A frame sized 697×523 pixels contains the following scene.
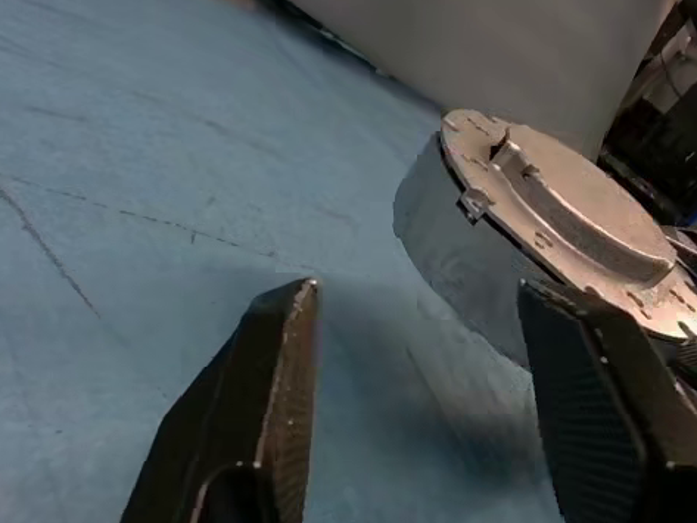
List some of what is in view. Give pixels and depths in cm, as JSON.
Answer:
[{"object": "lid", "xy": [569, 211], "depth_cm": 15.6}]

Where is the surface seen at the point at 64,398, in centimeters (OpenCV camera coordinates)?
(-5.6, 2.7, 11.7)

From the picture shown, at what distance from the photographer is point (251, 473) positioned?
0.06 meters

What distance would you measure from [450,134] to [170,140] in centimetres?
11.7

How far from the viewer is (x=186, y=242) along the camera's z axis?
18.4 centimetres

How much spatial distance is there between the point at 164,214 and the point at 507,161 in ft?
0.36

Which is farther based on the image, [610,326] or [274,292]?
[274,292]

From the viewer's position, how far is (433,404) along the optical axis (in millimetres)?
198

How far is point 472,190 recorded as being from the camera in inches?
5.97

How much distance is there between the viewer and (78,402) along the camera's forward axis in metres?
0.12

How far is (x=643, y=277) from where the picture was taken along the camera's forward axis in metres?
0.17

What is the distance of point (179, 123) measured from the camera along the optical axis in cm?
24.6

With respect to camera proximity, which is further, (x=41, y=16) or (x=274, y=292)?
(x=41, y=16)

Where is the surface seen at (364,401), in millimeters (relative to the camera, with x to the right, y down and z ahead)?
(5, 42, 174)

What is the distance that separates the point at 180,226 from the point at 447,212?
0.09 meters

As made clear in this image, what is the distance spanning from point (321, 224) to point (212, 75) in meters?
0.12

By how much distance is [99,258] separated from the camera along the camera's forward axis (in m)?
0.15

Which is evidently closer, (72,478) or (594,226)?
(72,478)
